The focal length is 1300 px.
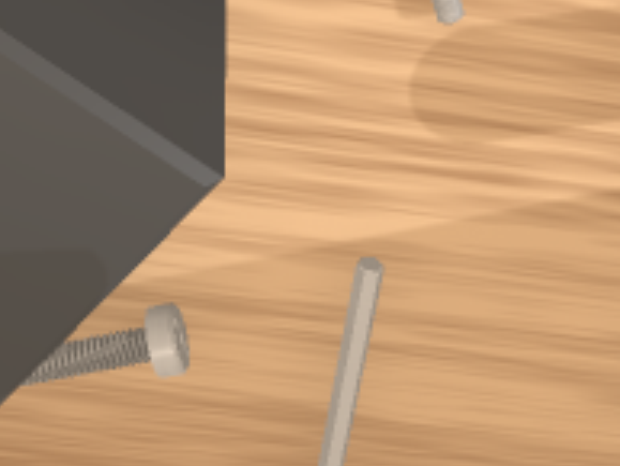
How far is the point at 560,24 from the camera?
7.24 inches

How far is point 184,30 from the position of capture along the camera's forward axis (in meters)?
0.157

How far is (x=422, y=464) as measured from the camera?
9.32 inches

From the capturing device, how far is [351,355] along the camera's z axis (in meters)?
0.215

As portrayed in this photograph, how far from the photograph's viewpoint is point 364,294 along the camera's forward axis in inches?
8.15

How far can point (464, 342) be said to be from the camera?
220 mm

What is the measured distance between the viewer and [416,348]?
22.0 cm
